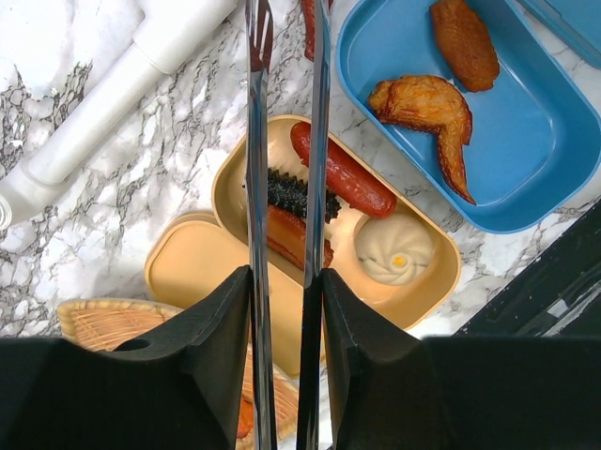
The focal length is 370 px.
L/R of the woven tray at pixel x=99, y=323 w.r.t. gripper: left
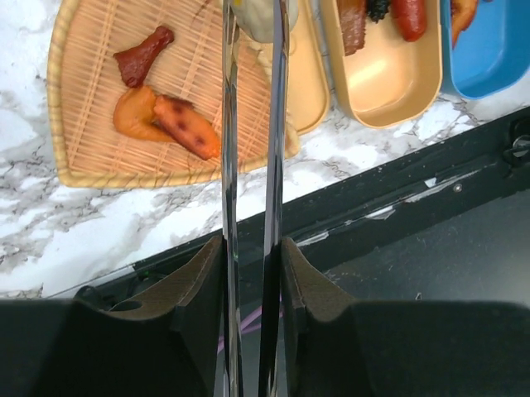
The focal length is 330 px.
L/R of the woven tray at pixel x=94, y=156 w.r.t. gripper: left
